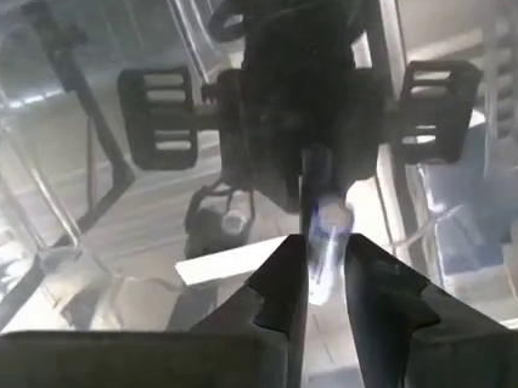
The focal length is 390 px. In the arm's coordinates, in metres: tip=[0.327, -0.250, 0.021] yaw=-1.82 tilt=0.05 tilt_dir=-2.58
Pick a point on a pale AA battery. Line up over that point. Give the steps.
Pale AA battery: at (325, 246)
Where the gripper would land: (321, 240)
Gap right in the image ≈ 0.002 m
Gap up in the image ≈ -0.003 m
Image right, in the arm's axes = (cos(yaw), sin(yaw)) = (cos(-1.82), sin(-1.82)) = (-0.247, -0.969)
Image up, in the arm's axes = (-sin(yaw), cos(yaw)) = (0.969, -0.247)
Move = gap right × image right + gap up × image up = 0.002 × (-0.247, -0.969) + (-0.003) × (0.969, -0.247) = (-0.003, -0.001) m
Goal = tip + move = (0.327, -0.250) + (-0.003, -0.001) = (0.324, -0.251) m
Distance to move = √((-0.003)² + (-0.001)²) = 0.003 m
Lined up to begin with (within 0.02 m)? 0.003 < 0.02, so yes
